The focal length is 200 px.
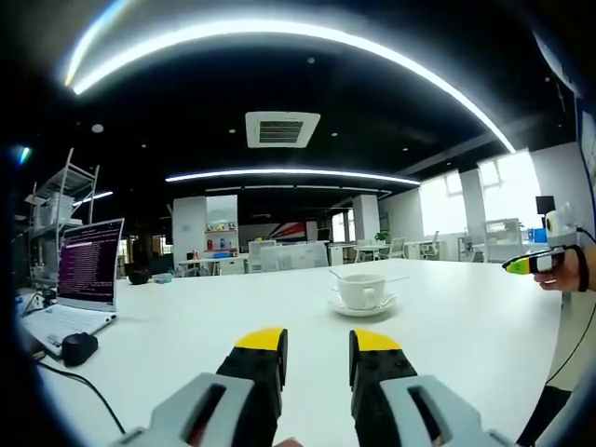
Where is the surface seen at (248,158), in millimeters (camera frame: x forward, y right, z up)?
(3320, -1214, 1548)

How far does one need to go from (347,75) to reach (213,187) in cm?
433.5

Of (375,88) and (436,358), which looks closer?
(436,358)

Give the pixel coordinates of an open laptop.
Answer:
[86, 275]

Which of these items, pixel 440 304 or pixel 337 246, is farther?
pixel 337 246

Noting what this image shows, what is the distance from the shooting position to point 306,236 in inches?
219.44

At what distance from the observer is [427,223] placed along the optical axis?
203.19 inches

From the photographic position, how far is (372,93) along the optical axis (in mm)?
1816

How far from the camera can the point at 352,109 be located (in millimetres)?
2156

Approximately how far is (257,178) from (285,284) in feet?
14.242

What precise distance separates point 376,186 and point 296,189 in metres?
2.471

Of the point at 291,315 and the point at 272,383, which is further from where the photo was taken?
the point at 291,315

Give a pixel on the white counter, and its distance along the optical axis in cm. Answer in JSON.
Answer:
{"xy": [466, 326], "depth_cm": 22.4}

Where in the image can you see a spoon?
(337, 276)

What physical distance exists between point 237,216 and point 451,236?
17.719ft

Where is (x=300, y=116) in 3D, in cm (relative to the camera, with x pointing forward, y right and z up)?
(208.2, -15.6, 154.0)

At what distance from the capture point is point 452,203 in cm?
428.8

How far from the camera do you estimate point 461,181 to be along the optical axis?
3.869 meters

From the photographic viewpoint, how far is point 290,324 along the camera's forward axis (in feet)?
1.157

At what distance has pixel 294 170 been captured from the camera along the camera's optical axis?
400.4 cm

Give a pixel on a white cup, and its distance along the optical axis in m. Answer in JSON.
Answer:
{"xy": [360, 291], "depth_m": 0.352}

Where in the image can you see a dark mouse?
[79,348]
